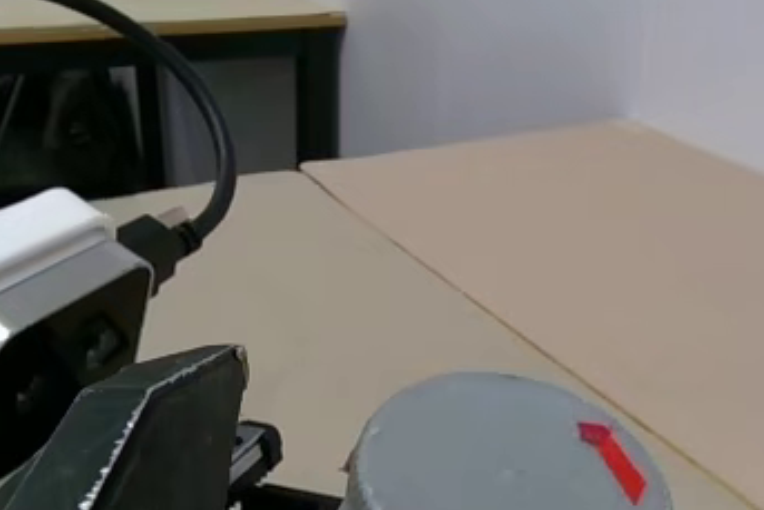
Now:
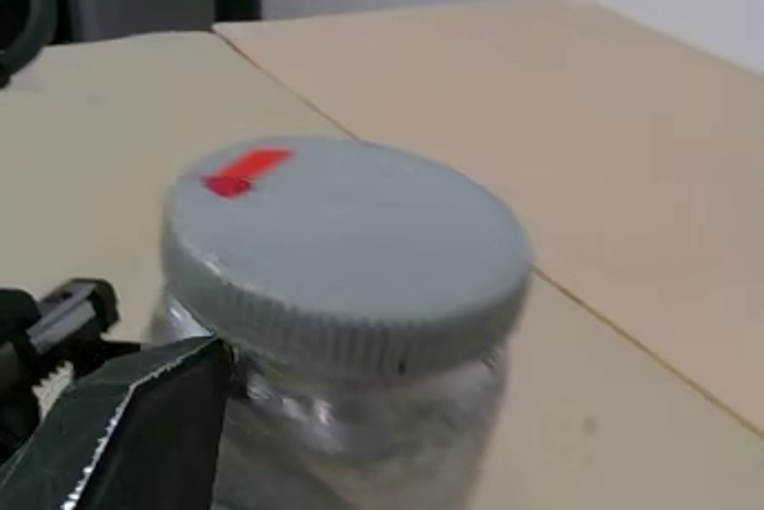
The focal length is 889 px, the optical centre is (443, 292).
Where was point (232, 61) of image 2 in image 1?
[321, 200]
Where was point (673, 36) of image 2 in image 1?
[728, 160]
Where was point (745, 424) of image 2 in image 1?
out of view
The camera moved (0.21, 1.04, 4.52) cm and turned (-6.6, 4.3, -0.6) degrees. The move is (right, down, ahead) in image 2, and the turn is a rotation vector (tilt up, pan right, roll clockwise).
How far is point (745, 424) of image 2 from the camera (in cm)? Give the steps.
Match in image 1: out of view, so can't triangulate
Estimated depth ≈ 34.9 cm
